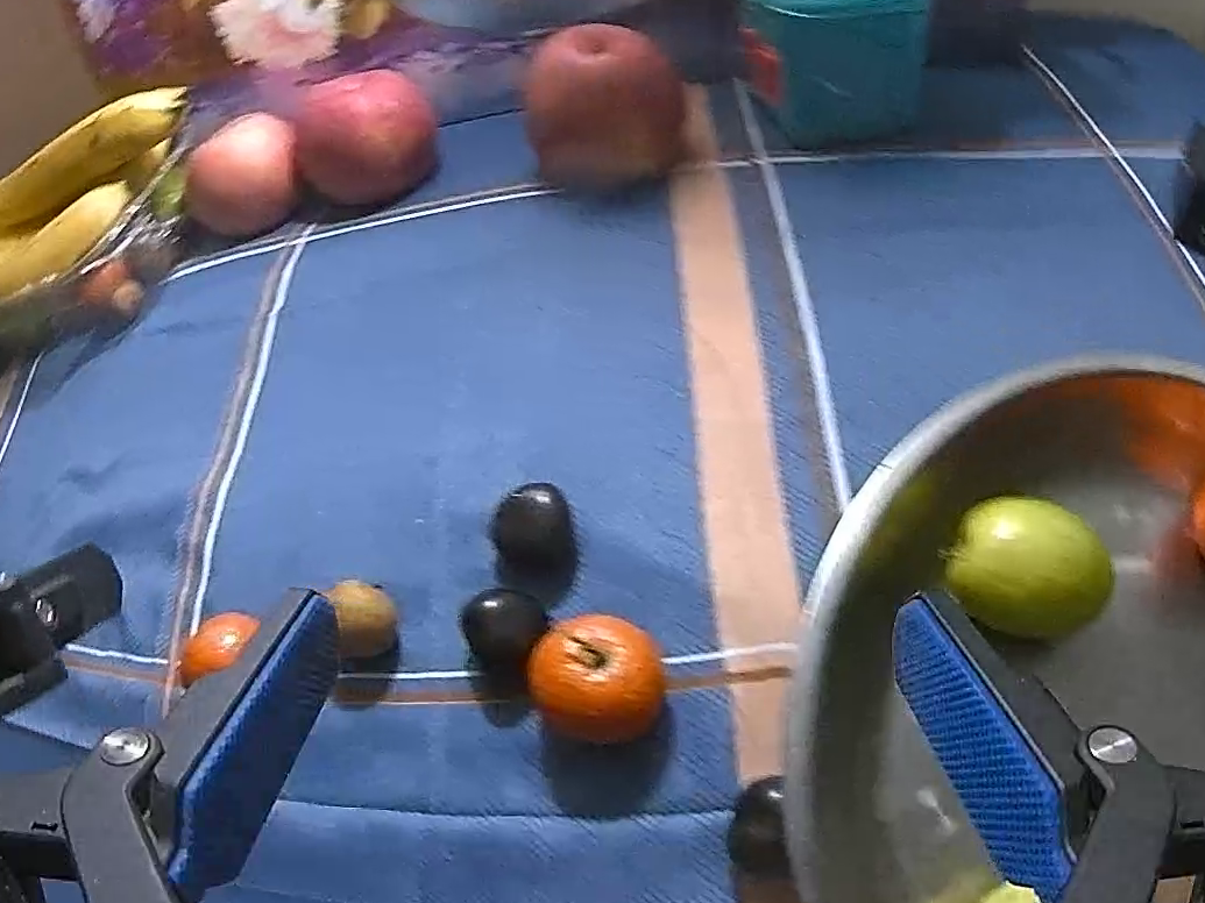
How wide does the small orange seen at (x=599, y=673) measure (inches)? 1.5 inches.
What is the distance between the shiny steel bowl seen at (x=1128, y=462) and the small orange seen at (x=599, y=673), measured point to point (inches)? 7.5 inches.
